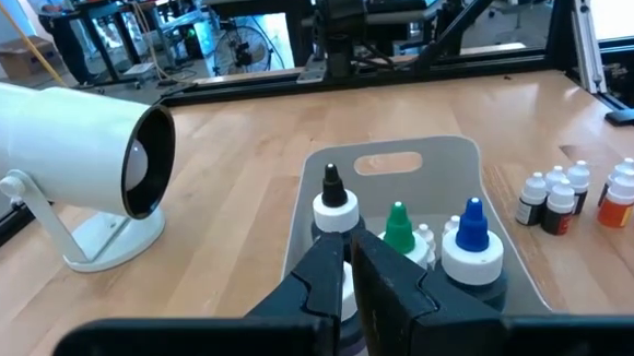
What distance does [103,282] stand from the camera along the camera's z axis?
32.8 cm

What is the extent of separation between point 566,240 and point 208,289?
301mm

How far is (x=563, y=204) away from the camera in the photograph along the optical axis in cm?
28.0

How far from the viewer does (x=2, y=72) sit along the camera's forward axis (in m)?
4.283

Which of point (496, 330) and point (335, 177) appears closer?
point (496, 330)

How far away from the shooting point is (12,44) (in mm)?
4310

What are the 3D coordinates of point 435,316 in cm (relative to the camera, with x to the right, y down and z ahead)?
(1.9, 2.3, 5.8)

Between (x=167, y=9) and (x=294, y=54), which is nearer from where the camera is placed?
(x=294, y=54)

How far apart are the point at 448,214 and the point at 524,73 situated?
42.0 cm

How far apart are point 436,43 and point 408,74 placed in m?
0.069

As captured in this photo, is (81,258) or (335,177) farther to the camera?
(81,258)

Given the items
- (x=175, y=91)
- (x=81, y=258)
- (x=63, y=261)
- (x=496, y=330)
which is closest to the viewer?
(x=496, y=330)

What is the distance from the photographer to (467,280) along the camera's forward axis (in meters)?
0.166

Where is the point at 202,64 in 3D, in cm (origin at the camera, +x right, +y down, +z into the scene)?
(-117.8, -116.5, 361.6)

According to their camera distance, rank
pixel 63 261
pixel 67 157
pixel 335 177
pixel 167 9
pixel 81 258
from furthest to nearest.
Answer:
pixel 167 9
pixel 63 261
pixel 81 258
pixel 67 157
pixel 335 177

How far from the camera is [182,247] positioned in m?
0.354

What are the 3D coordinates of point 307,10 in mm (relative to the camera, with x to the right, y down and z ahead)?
(-27, -482, 1014)

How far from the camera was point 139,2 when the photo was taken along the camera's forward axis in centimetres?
354.4

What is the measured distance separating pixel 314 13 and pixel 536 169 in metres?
0.444

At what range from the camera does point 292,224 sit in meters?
0.229

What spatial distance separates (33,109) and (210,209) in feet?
0.614

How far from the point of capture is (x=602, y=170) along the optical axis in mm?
355

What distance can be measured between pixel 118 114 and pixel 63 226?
115 millimetres
